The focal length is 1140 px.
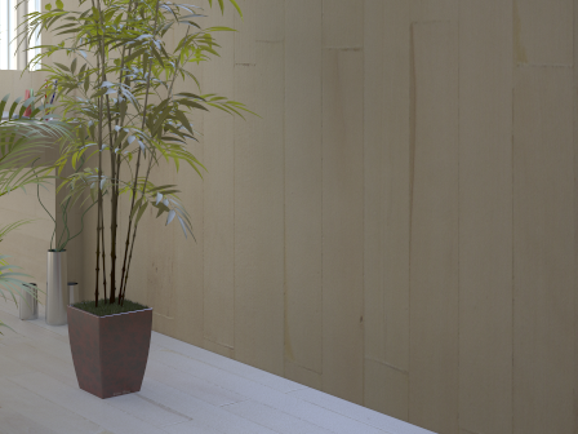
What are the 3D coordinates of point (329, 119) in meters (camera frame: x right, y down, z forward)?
(0.13, -0.31, 3.63)

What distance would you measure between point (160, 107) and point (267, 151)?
1.95ft

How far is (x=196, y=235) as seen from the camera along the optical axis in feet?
13.8

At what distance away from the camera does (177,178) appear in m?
4.27

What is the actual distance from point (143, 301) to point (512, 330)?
1758 mm

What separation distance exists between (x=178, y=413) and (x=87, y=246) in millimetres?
1458

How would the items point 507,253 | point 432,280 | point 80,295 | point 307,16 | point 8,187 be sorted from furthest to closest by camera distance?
point 80,295, point 307,16, point 432,280, point 507,253, point 8,187

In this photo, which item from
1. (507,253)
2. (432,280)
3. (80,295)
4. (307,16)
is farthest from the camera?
(80,295)

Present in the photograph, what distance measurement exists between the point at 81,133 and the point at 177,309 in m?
1.07

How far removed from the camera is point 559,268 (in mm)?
3053

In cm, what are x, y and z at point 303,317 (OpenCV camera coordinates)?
(4, 32, 381)

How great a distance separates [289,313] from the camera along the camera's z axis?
3.86m

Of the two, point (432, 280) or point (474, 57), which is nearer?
point (474, 57)

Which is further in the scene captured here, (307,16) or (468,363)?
(307,16)

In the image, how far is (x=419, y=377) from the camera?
3458 mm

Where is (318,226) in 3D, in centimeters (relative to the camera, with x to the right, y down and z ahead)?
(9, 3, 372)

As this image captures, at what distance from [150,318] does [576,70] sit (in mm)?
1536

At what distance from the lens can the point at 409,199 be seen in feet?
11.2

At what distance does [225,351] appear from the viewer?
163 inches

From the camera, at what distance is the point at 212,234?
4.14 metres

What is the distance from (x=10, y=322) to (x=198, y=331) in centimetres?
82

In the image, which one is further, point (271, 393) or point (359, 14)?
point (271, 393)

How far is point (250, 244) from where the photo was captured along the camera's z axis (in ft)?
13.1
